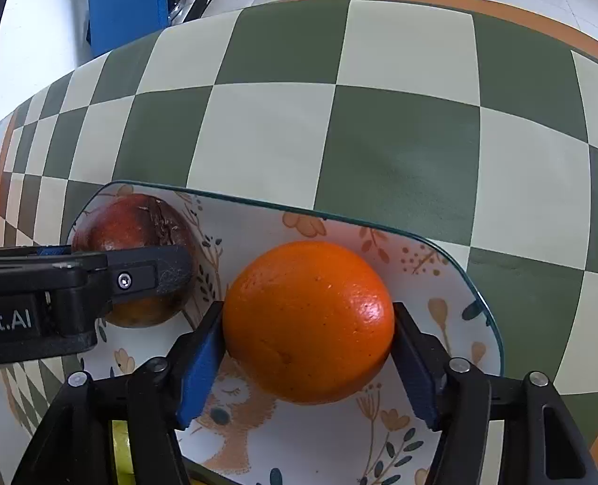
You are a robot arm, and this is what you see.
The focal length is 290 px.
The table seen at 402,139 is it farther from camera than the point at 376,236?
yep
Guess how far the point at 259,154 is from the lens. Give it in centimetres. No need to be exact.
15
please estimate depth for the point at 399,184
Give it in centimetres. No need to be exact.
13
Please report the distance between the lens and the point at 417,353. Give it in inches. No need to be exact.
3
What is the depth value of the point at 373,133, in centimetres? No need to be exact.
13
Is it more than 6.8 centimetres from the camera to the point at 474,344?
yep
